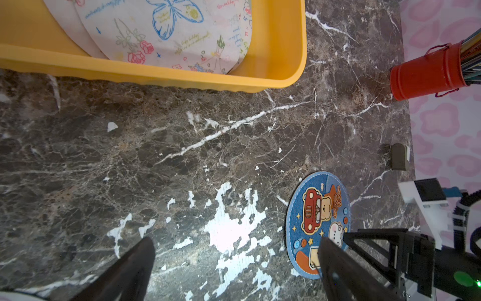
[request] In this image, is the shallow yellow plastic storage box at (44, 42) less than 50cm from the tips of the fingers?
[A] No
[B] Yes
[reply] B
[request] if the hand moves 40cm straight ahead, does it still fall short of the blue-rimmed coaster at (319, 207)
[A] Yes
[B] No
[reply] B
[request] Relative to the gripper, how far over to the left or right is the blue-rimmed coaster?
[A] left: 15.9cm
[B] right: 15.9cm
[reply] B
